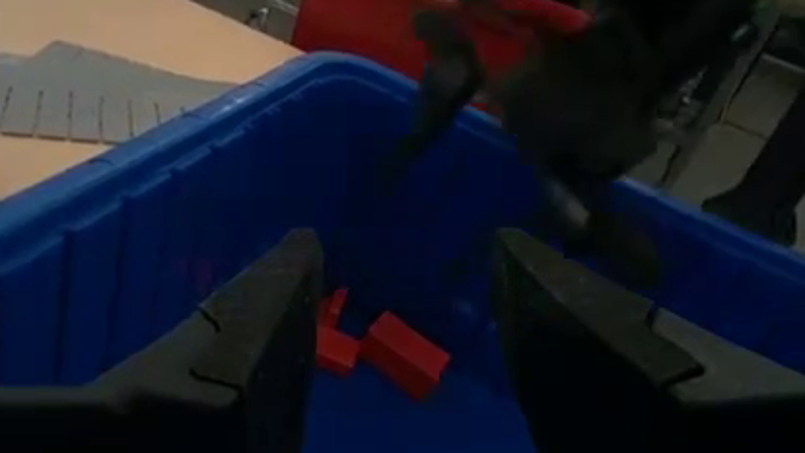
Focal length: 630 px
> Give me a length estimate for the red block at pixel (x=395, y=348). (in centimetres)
6.2 cm
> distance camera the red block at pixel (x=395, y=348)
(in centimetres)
45.9 cm
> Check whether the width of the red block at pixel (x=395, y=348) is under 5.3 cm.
yes
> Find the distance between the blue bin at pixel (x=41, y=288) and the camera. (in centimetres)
22.6 cm
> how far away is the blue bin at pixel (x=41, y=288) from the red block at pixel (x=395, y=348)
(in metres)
0.290 m
